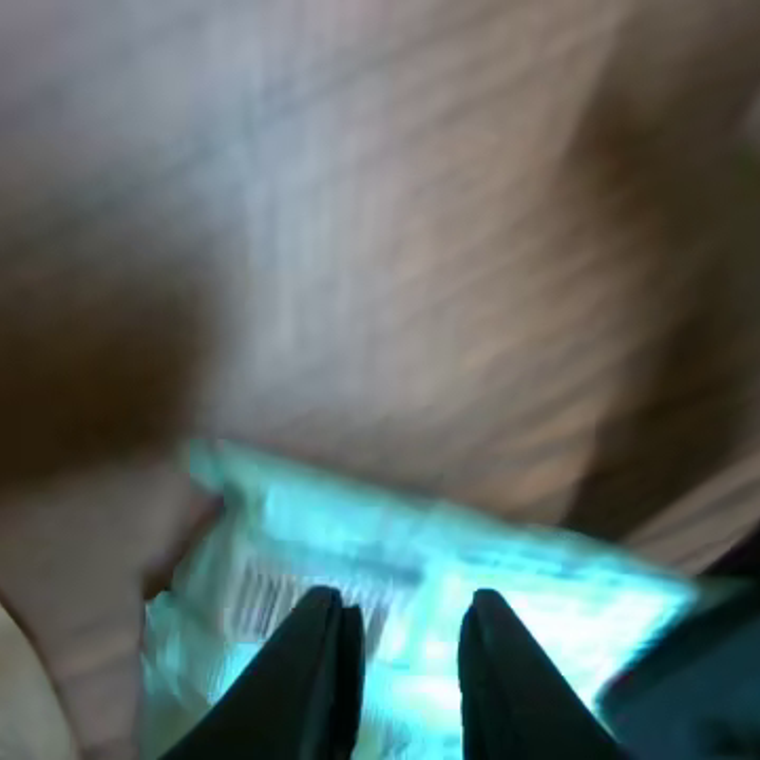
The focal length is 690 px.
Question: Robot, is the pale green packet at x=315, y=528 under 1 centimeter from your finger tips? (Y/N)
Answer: N

